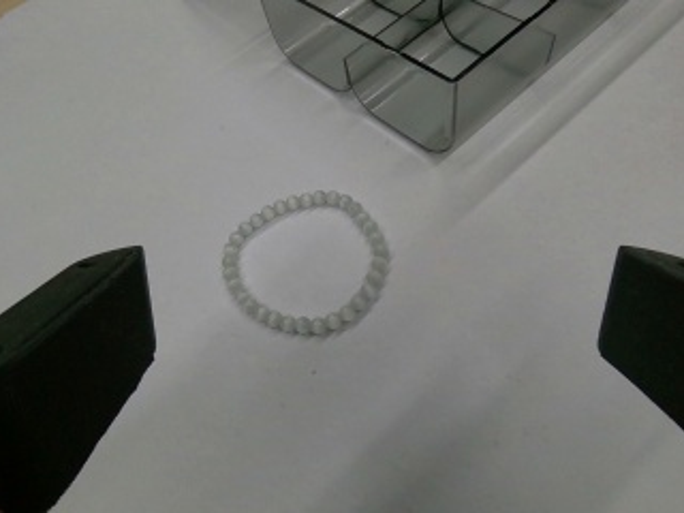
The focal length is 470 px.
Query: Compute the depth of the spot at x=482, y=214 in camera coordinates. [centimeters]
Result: 18.0 centimeters.
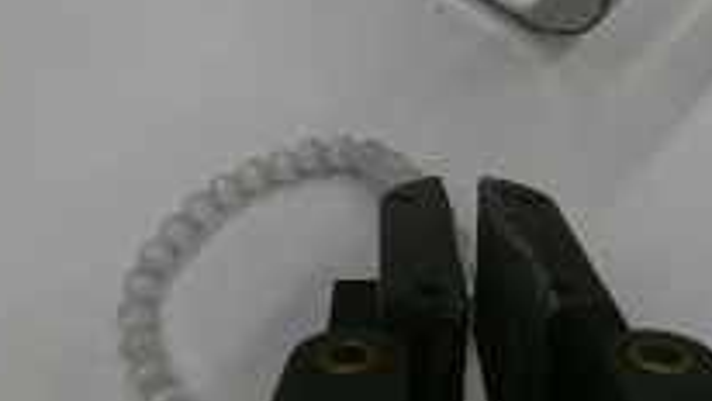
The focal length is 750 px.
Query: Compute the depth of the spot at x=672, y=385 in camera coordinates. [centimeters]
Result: 6.7 centimeters.
